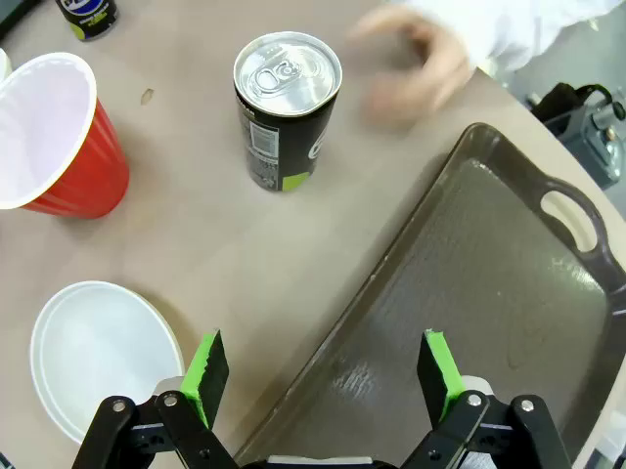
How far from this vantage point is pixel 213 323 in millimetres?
237

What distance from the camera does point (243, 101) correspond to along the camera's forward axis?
0.152 metres

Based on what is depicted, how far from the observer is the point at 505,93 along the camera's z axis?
30.3cm

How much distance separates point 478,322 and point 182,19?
381 mm

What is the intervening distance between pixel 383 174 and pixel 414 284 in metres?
0.088

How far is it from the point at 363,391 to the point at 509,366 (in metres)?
0.130

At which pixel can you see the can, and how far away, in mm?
(285, 108), 147 mm

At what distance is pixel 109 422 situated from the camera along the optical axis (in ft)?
0.268

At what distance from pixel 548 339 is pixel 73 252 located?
0.409 m

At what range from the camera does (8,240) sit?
0.736ft

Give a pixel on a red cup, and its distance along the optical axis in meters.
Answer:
(59, 137), 0.142 meters

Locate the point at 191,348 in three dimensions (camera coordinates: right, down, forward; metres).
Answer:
(-0.086, 0.075, 0.232)

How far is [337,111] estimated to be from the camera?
0.903 feet

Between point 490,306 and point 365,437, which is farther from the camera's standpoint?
point 490,306

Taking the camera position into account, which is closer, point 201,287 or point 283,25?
point 201,287

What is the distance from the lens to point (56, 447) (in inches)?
7.87

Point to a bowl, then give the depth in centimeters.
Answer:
(103, 357), 21.8 centimeters

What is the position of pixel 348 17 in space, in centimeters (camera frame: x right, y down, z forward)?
(3.4, -21.9, 29.6)

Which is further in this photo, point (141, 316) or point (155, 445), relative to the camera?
point (141, 316)

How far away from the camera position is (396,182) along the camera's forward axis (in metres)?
0.270
